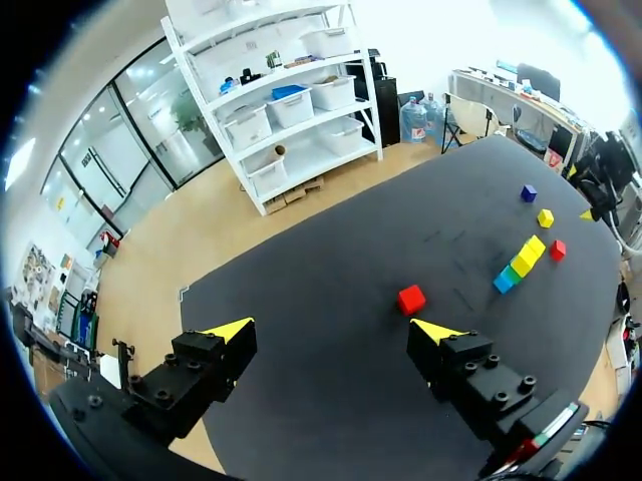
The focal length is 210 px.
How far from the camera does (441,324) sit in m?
0.266

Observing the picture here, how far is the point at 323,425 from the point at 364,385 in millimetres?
85

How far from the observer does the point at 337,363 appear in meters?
0.269

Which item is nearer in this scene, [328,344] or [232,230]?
[328,344]

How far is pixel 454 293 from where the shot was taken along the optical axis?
0.288 m

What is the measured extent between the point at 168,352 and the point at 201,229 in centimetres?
111.0

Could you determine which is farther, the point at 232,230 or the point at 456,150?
the point at 232,230

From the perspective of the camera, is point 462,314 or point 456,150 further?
point 456,150

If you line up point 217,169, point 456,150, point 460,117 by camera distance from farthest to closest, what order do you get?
point 217,169
point 460,117
point 456,150

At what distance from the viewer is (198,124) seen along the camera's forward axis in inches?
79.97

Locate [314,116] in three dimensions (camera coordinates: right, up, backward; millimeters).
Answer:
(-108, 859, -1228)

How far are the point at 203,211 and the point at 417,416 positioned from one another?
222.3 centimetres

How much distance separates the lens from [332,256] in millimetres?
379

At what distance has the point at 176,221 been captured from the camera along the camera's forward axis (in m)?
1.867

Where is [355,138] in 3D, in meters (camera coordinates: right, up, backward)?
(0.194, 0.826, -1.491)

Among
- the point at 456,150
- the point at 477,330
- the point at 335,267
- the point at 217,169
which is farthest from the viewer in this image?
the point at 217,169

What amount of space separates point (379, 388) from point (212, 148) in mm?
3128

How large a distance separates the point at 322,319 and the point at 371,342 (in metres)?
0.084

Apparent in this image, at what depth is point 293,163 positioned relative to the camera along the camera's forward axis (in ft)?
5.335

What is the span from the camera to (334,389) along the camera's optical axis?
246 mm

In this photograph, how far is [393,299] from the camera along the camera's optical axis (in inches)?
12.17

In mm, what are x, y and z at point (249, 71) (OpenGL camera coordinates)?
(-546, 1164, -981)

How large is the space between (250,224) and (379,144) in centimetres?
124.4
